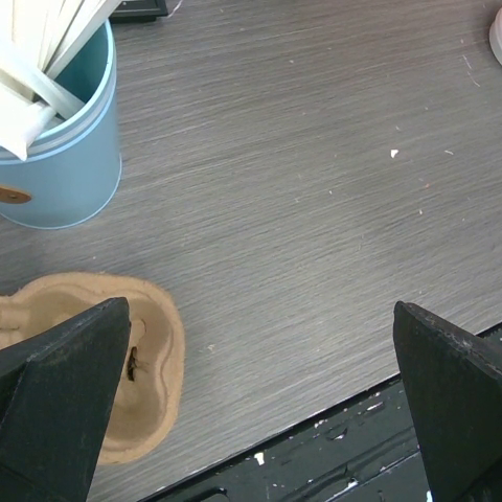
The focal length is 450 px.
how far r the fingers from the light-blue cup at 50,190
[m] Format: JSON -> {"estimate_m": 0.174}
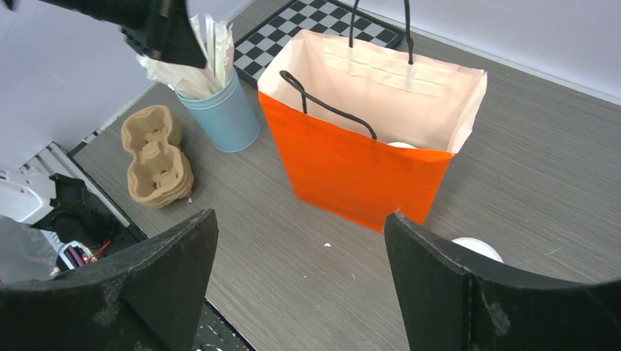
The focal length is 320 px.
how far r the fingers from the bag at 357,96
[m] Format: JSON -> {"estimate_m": 0.316}
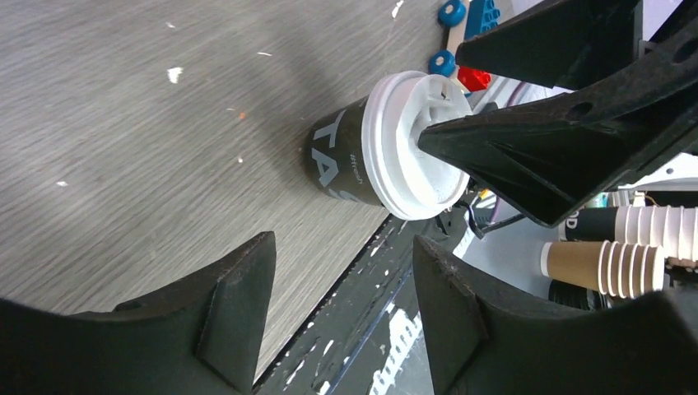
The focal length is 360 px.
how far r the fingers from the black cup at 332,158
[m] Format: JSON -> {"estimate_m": 0.088}
